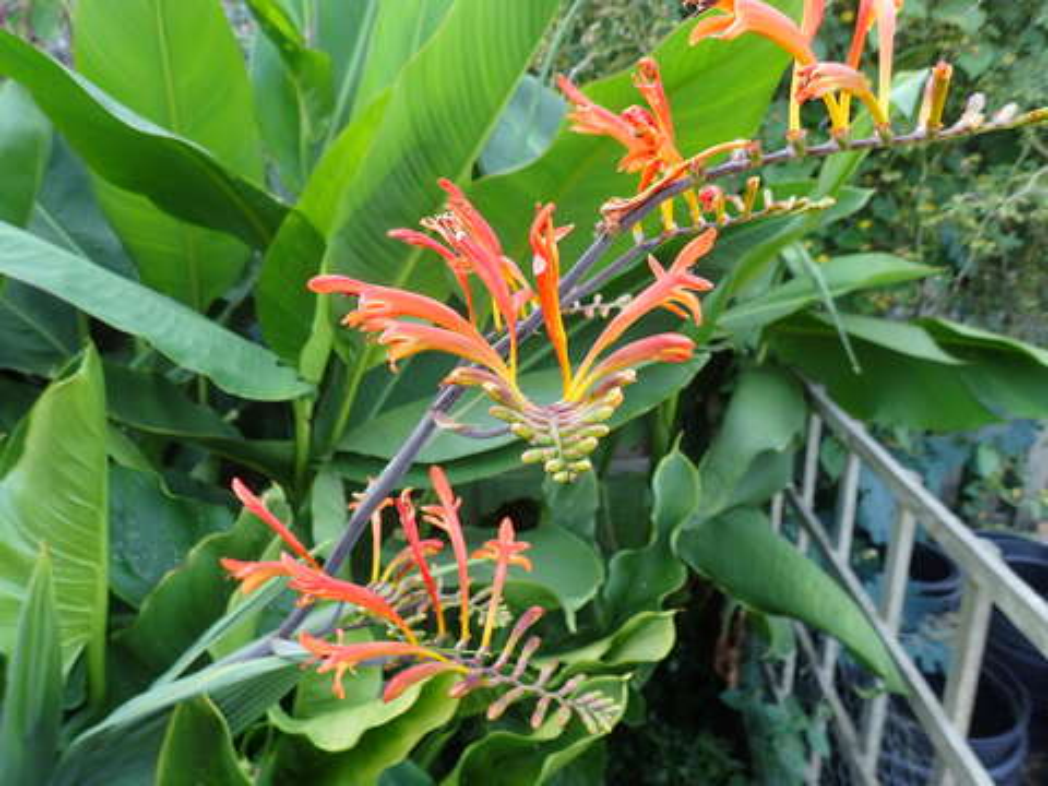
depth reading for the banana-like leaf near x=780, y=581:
75.0 centimeters
